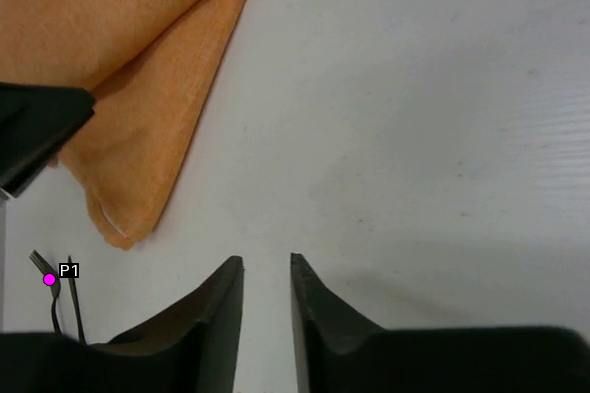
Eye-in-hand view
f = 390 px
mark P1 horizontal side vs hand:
left
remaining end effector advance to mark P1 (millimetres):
154
